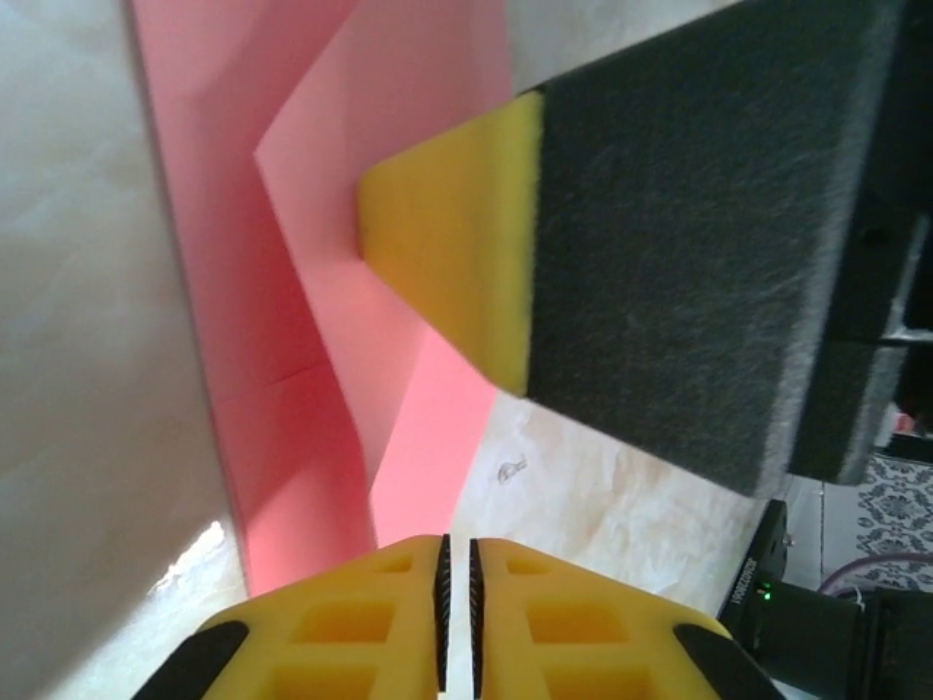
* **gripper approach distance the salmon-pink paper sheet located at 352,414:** 3.4 centimeters
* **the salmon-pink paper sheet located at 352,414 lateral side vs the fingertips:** left
